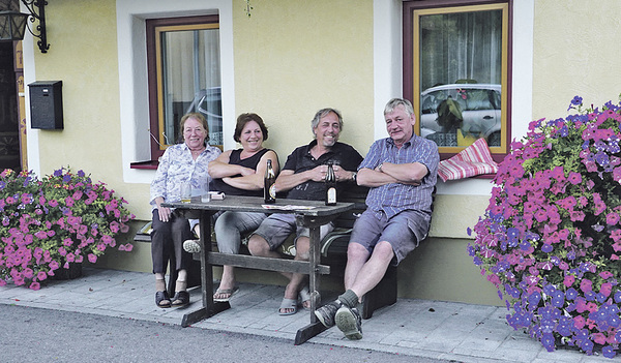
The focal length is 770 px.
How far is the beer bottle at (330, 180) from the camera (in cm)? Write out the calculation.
Edge pixels: (331, 161), (331, 205)
True size ≈ 28.6 cm
Size in pixels = 205 - 161 = 44 px
Distance from the camera = focal length × true size / size in pixels = 770 × 28.6 / 44 = 500.5 cm
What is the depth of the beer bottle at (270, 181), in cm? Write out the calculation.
Edge pixels: (269, 159), (269, 203)
True size ≈ 29.8 cm
Size in pixels = 203 - 159 = 44 px
Distance from the camera = focal length × true size / size in pixels = 770 × 29.8 / 44 = 521.5 cm
